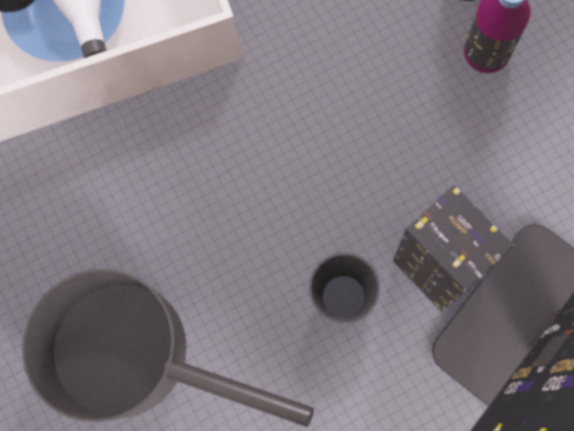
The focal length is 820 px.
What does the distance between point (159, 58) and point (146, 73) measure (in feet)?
0.120

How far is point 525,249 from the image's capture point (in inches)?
39.49

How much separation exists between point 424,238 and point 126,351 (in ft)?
1.330

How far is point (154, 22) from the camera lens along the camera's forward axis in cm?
110.7

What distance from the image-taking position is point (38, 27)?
43.70 inches

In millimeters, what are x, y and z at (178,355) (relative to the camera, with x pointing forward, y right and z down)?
(949, -125, 160)

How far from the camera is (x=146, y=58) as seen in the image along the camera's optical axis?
3.290ft

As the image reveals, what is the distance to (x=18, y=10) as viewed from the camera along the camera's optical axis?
1092 millimetres

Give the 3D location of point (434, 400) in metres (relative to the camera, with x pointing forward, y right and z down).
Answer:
(0.978, 0.177, 0.222)

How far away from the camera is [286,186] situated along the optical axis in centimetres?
104.9

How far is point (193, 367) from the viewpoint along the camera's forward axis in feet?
2.983

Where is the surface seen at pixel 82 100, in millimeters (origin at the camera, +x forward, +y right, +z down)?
(1053, -257, -145)

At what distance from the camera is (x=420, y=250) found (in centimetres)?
84.7

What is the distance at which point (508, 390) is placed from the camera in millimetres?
816
